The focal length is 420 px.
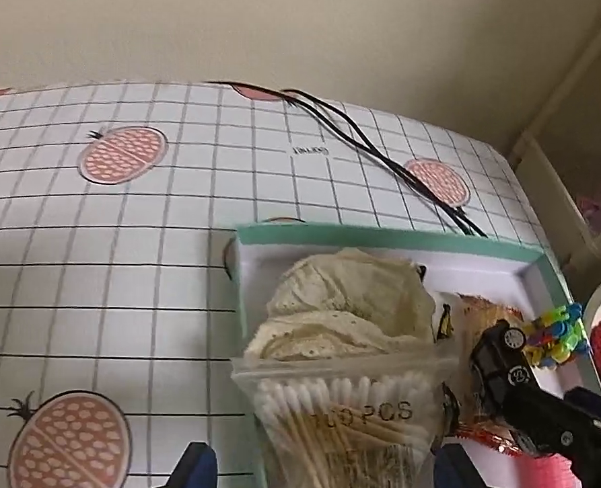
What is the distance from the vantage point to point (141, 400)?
17.6 cm

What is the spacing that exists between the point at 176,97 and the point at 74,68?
0.545 ft

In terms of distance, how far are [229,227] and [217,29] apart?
25.9cm

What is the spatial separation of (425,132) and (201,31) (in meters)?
0.251

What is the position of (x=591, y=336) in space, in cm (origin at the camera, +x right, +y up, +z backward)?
(25.2, -6.6, -28.9)

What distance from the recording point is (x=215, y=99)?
0.347 metres

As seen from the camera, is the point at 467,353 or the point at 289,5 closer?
the point at 467,353

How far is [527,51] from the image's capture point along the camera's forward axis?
40.8cm

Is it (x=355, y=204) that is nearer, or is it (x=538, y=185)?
(x=355, y=204)

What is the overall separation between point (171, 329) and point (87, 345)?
4.6cm

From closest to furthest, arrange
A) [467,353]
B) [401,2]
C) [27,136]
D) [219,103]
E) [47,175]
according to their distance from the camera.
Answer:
[467,353]
[47,175]
[27,136]
[219,103]
[401,2]

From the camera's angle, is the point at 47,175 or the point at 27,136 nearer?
the point at 47,175

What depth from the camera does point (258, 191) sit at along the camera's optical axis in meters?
0.284

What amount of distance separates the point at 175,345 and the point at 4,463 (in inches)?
4.28

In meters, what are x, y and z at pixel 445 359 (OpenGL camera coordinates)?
(0.060, -0.046, -0.160)

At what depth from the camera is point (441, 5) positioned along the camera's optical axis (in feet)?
1.230

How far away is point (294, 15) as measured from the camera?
38.5 centimetres

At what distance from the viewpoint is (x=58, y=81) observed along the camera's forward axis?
1.276 feet

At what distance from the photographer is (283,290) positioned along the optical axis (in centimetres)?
19.7

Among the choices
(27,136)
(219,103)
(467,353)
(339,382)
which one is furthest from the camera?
(219,103)

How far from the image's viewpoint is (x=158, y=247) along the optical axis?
0.772ft

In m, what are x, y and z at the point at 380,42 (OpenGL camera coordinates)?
(0.082, 0.227, -0.413)

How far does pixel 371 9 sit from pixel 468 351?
354 mm
